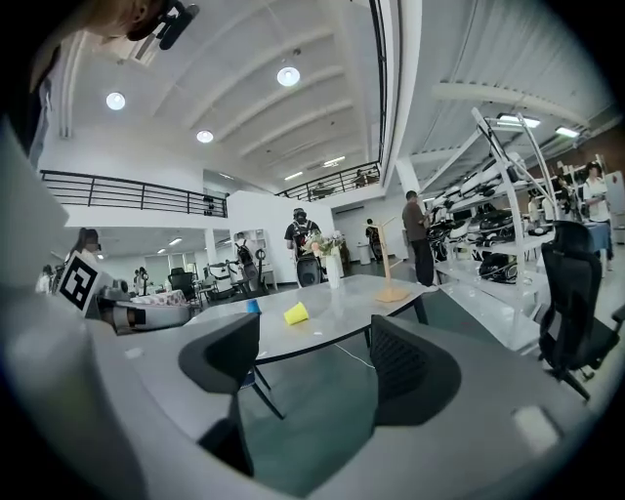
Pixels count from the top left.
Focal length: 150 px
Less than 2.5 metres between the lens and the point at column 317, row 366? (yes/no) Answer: Yes.
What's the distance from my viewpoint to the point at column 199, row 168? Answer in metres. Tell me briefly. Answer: About 4.44 metres.
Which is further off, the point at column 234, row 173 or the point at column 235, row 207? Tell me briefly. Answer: That would be the point at column 234, row 173.
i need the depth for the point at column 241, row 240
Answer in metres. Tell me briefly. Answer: Roughly 3.60 metres.
